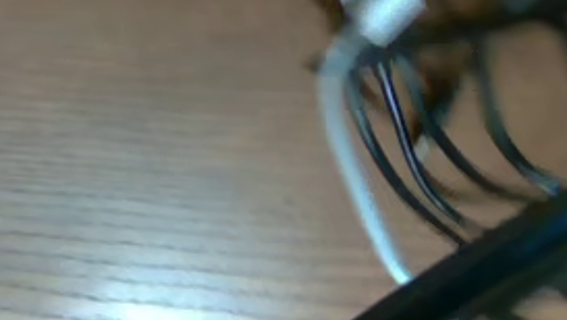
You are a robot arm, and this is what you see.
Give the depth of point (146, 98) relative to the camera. approx. 26.1 cm
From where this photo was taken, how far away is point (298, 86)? approx. 27.3 cm
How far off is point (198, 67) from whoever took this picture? approx. 26.3 cm
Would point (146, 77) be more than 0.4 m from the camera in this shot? no
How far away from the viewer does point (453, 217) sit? approx. 29.8 cm
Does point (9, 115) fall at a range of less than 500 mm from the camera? yes
